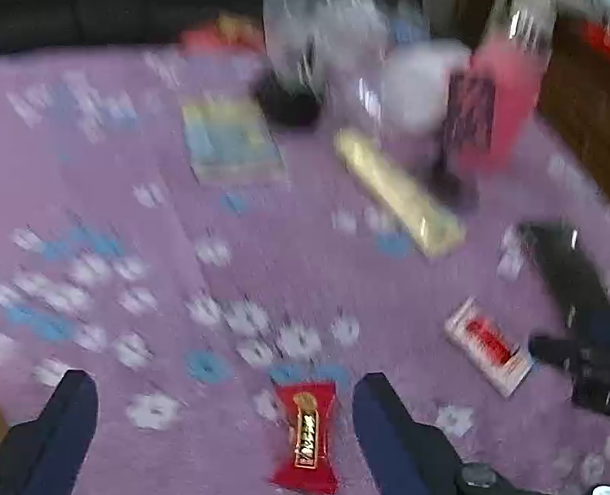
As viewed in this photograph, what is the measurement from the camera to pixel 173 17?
1.120 m

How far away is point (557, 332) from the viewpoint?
35.4cm

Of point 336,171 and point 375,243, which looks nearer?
point 375,243

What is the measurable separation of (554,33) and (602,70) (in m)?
0.207

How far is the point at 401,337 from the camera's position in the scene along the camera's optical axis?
322 mm

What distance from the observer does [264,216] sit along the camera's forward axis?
14.70 inches

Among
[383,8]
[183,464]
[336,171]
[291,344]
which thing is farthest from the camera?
[383,8]

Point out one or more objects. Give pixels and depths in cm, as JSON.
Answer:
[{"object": "purple flowered tablecloth", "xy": [76, 200], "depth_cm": 34.3}, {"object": "small red candy wrapper", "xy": [305, 436], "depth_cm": 24.4}]

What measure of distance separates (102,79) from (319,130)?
0.245 meters

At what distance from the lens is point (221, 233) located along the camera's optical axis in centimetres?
35.1

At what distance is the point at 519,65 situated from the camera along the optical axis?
39.9 cm

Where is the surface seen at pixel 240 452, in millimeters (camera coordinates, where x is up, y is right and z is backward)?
(-114, -33, -244)

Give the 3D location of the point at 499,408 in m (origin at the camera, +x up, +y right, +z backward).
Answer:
(-0.109, 0.139, -0.298)

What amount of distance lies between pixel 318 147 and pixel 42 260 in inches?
10.80

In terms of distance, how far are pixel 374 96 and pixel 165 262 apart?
0.286 m

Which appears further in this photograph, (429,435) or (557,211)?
(557,211)

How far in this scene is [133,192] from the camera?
1.190 feet

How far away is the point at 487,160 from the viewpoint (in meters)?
0.469
